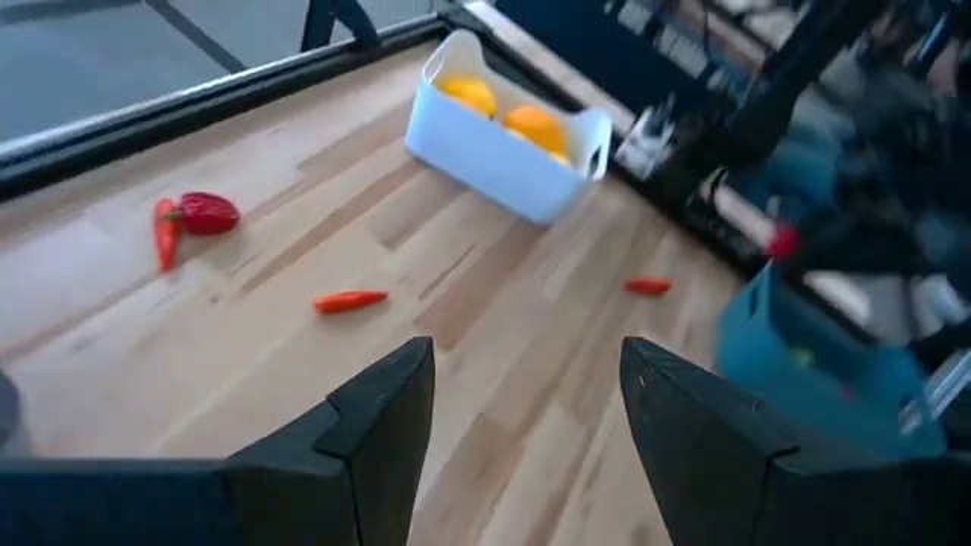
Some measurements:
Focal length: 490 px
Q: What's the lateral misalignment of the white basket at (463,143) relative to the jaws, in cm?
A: 3.5cm to the left
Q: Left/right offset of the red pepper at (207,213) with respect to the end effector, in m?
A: 0.205m to the left
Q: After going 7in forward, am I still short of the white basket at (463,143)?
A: Yes
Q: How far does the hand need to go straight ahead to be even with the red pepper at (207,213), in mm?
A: Roughly 235mm
